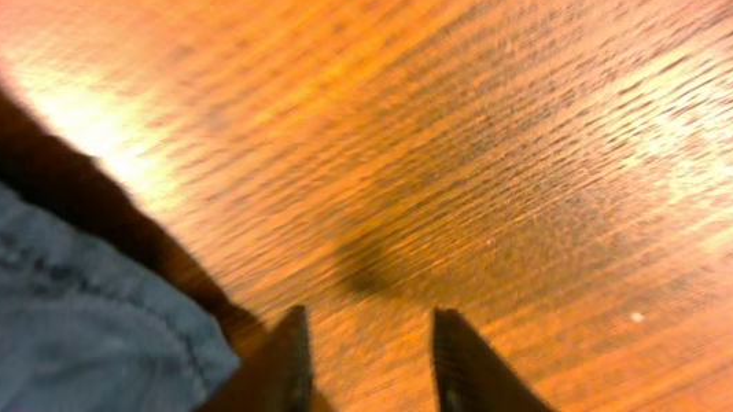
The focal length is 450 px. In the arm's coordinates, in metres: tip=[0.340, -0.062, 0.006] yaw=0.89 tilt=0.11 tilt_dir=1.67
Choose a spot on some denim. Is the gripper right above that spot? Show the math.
Denim: at (78, 337)
Where the gripper would land: (375, 280)
Gap right in the picture ≈ -0.075 m
Gap up in the picture ≈ -0.015 m
Picture right, in the arm's axes = (cos(yaw), sin(yaw)) = (cos(0.89), sin(0.89)) = (0.629, 0.777)
Picture up, in the arm's axes = (-sin(yaw), cos(yaw)) = (-0.777, 0.629)
Move = gap right · picture right + gap up · picture up = -0.075 · (0.629, 0.777) + (-0.015) · (-0.777, 0.629) = (-0.036, -0.068) m
Goal = tip + move = (0.340, -0.062) + (-0.036, -0.068) = (0.304, -0.130) m
Length of the move = √((-0.036)² + (-0.068)²) = 0.077 m
Lined up (within 0.02 m)? 0.077 ≥ 0.02, so no
